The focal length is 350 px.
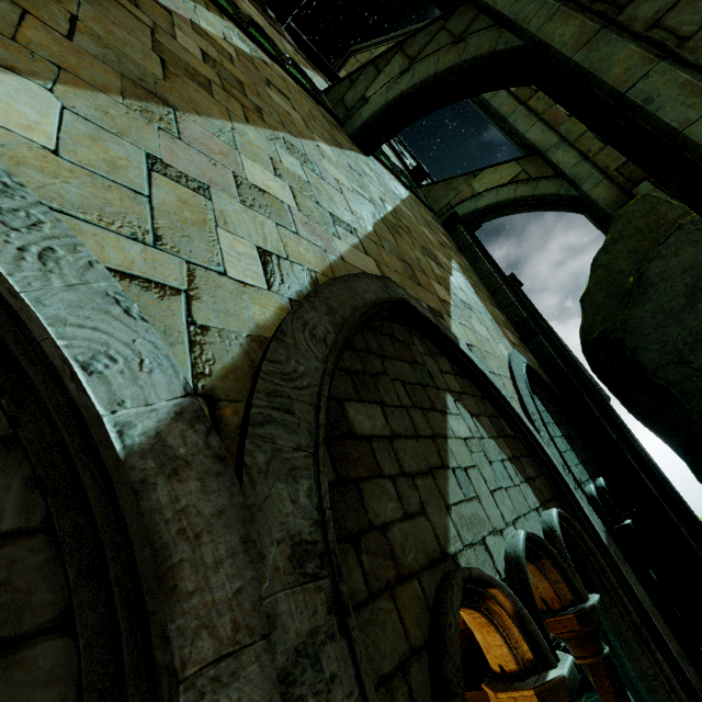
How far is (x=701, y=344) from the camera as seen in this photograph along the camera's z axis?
5.08 m

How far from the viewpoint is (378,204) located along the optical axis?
5637 millimetres

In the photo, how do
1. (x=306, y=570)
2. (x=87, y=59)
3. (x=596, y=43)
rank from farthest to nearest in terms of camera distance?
(x=596, y=43) > (x=87, y=59) > (x=306, y=570)

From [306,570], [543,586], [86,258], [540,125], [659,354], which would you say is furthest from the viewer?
[540,125]

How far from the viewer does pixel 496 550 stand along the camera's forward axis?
2268 millimetres

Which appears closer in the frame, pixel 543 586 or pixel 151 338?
pixel 151 338

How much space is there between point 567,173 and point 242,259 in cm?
945

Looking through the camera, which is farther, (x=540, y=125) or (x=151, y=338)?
(x=540, y=125)

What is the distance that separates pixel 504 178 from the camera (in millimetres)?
9633

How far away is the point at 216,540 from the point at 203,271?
1.22m

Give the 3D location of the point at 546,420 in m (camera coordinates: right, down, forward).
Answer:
(3.08, 1.10, 5.52)

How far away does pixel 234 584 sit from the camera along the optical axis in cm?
97

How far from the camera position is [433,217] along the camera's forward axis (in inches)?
395

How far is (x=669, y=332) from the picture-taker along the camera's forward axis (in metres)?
5.39

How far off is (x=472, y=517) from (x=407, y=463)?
25.2 inches

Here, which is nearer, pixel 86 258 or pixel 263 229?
pixel 86 258

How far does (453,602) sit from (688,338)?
599 cm

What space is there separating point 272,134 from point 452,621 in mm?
4351

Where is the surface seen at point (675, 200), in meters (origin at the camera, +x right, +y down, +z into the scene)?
(6.54, -3.04, 7.08)

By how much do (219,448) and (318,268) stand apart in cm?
179

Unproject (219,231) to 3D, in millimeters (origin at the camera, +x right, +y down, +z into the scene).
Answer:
(-753, -683, 2016)

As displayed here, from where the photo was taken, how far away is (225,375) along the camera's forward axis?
145 cm

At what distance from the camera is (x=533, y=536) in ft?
8.16
